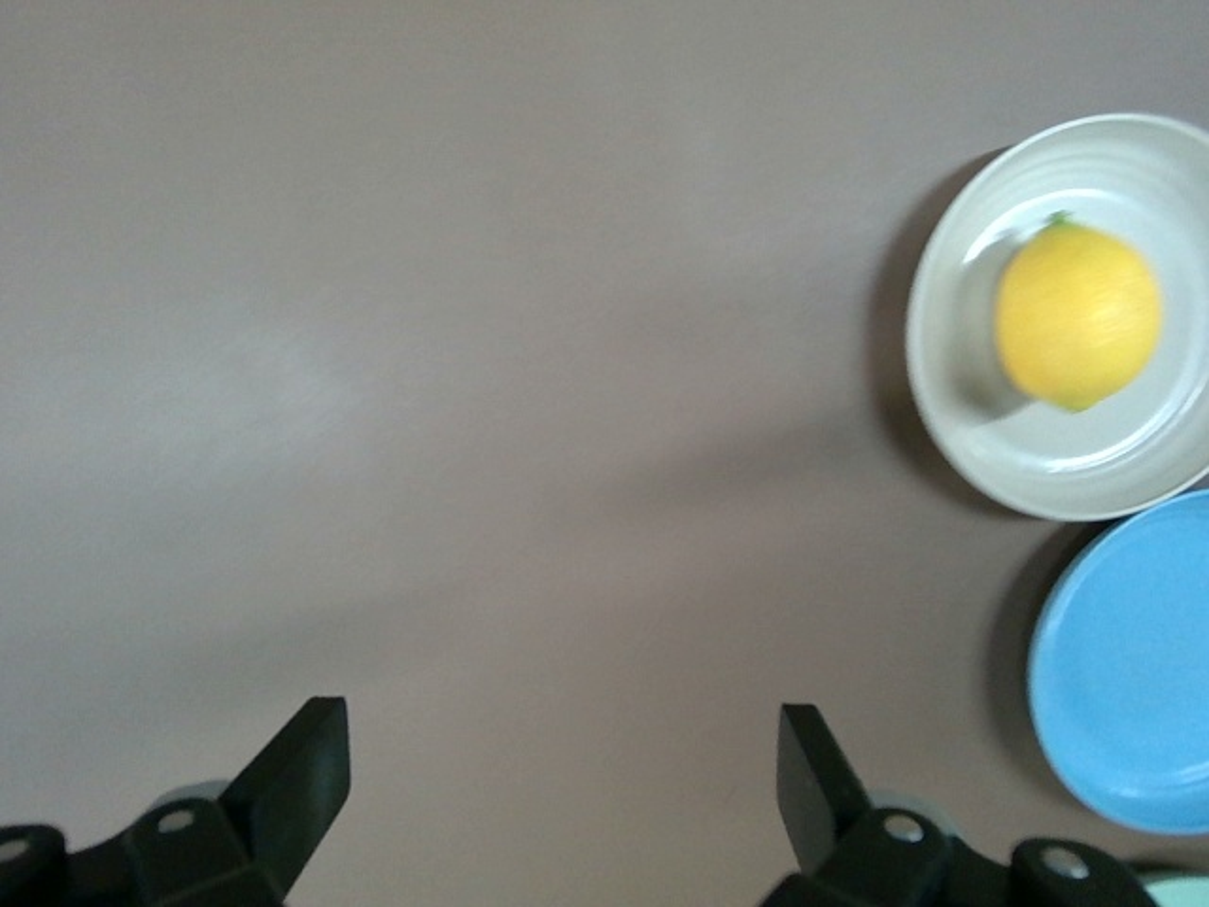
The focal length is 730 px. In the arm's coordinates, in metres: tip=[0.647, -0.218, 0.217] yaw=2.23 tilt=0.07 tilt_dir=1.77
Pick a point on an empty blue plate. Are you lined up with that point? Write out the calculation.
Empty blue plate: at (1136, 681)
Spot straight below the gripper: (564, 531)
Error right in the image ~ 0.317 m
Error up in the image ~ -0.095 m
Image right, in the arm's axes = (cos(yaw), sin(yaw)) = (cos(2.23), sin(2.23)) = (-0.612, 0.790)
Image up, in the arm's axes = (-sin(yaw), cos(yaw)) = (-0.790, -0.612)
Move = error right * image right + error up * image up = 0.317 * (-0.612, 0.790) + (-0.095) * (-0.790, -0.612) = (-0.119, 0.309) m
New position = tip + move = (0.647, -0.218) + (-0.119, 0.309) = (0.528, 0.091) m
Distance to move = sqrt((-0.119)**2 + 0.309**2) = 0.331 m
Lined up (within 0.02 m)? 0.331 >= 0.02, so no
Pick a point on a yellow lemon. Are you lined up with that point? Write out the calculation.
Yellow lemon: at (1077, 316)
Spot straight below the gripper: (564, 531)
Error right in the image ~ 0.226 m
Error up in the image ~ 0.103 m
Image right, in the arm's axes = (cos(yaw), sin(yaw)) = (cos(2.23), sin(2.23)) = (-0.612, 0.790)
Image up, in the arm's axes = (-sin(yaw), cos(yaw)) = (-0.790, -0.612)
Move = error right * image right + error up * image up = 0.226 * (-0.612, 0.790) + 0.103 * (-0.790, -0.612) = (-0.220, 0.116) m
New position = tip + move = (0.647, -0.218) + (-0.220, 0.116) = (0.427, -0.102) m
Distance to move = sqrt((-0.220)**2 + 0.116**2) = 0.249 m
Lined up (within 0.02 m)? 0.249 >= 0.02, so no
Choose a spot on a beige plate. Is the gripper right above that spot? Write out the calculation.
Beige plate: at (945, 359)
Spot straight below the gripper: (564, 531)
Error right in the image ~ 0.195 m
Error up in the image ~ 0.085 m
Image right, in the arm's axes = (cos(yaw), sin(yaw)) = (cos(2.23), sin(2.23)) = (-0.612, 0.790)
Image up, in the arm's axes = (-sin(yaw), cos(yaw)) = (-0.790, -0.612)
Move = error right * image right + error up * image up = 0.195 * (-0.612, 0.790) + 0.085 * (-0.790, -0.612) = (-0.186, 0.102) m
New position = tip + move = (0.647, -0.218) + (-0.186, 0.102) = (0.461, -0.116) m
Distance to move = sqrt((-0.186)**2 + 0.102**2) = 0.212 m
Lined up (within 0.02 m)? 0.212 >= 0.02, so no
